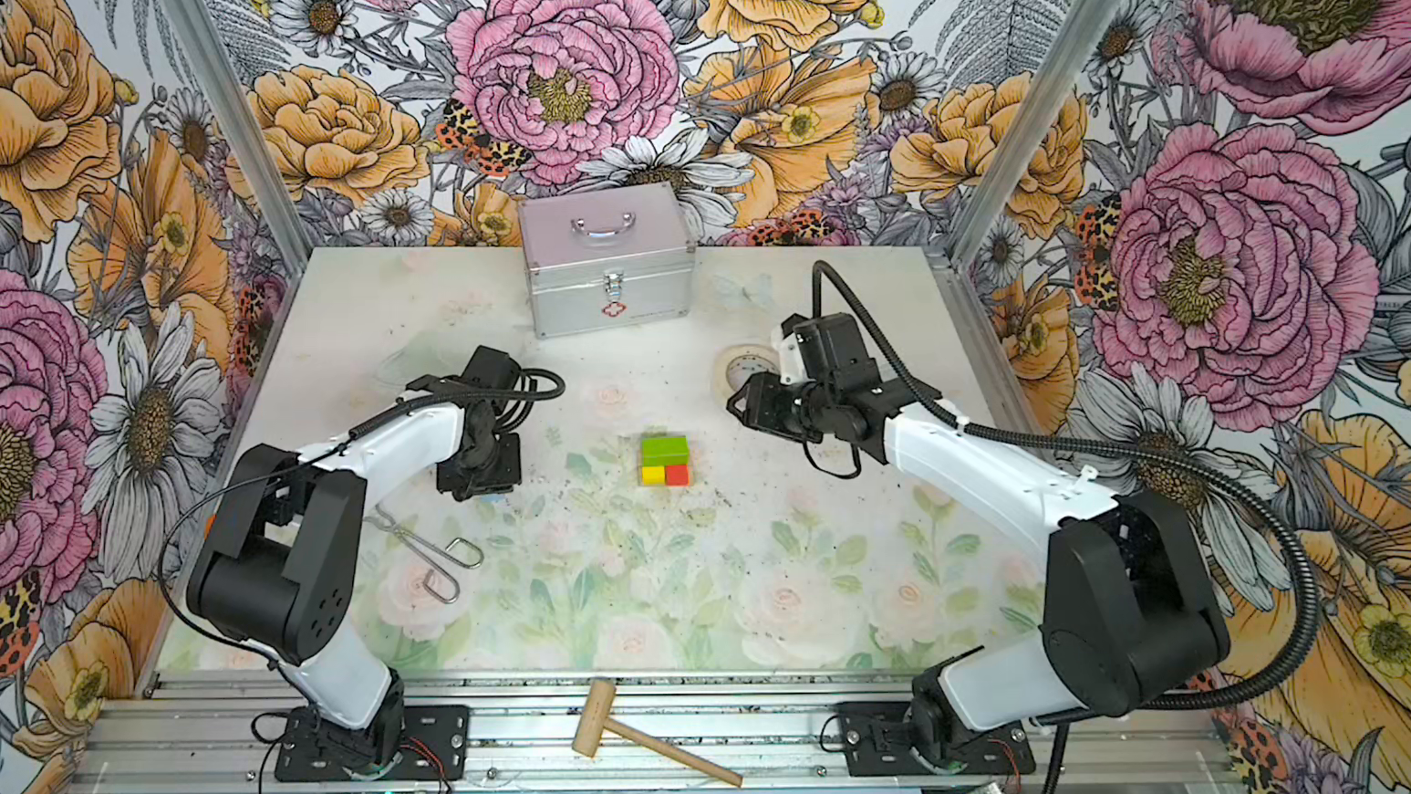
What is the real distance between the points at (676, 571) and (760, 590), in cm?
10.7
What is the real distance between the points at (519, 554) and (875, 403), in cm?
49.3
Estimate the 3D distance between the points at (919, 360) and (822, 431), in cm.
42.3
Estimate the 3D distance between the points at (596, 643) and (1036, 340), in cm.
81.4
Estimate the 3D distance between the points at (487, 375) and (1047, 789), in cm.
71.8
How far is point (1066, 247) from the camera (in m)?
1.015
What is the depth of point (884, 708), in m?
0.773
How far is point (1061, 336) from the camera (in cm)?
102.2
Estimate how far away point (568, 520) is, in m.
0.921
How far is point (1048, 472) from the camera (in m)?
0.518
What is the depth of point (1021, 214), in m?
1.112
